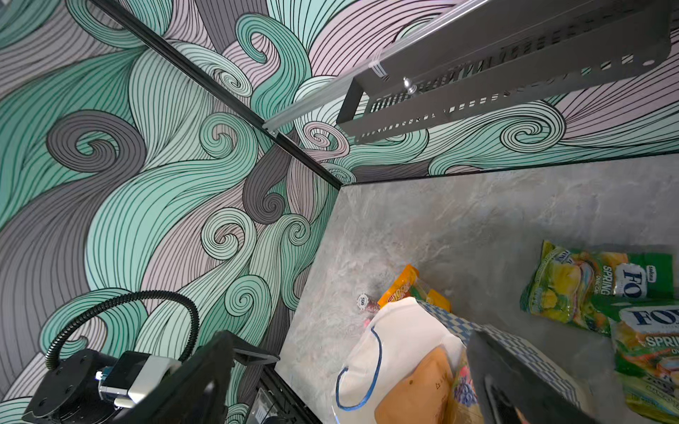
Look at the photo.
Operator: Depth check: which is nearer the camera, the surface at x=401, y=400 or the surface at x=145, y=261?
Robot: surface at x=401, y=400
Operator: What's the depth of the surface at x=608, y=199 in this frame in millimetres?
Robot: 450
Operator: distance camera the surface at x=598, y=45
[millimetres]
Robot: 211
